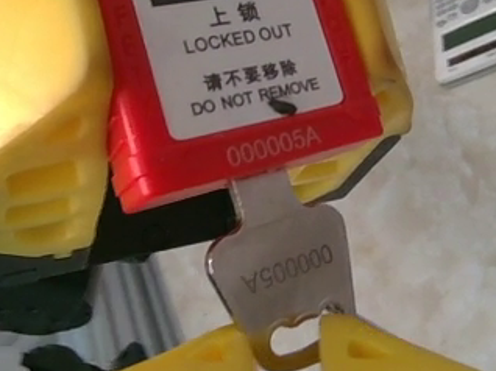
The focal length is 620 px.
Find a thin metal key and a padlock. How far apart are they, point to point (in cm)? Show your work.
Thin metal key: at (278, 273), depth ≈ 9.3 cm
Padlock: at (240, 75), depth ≈ 8.6 cm
Difference in the image plane ≈ 3.0 cm
Depth difference = 9.3 − 8.6 = 0.7 cm
Total distance = √(difference in the image plane² + depth difference²) = √(3.0² + 0.7²) = 3.1 cm
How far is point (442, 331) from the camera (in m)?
0.422
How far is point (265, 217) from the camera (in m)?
0.092
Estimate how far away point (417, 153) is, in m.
0.525
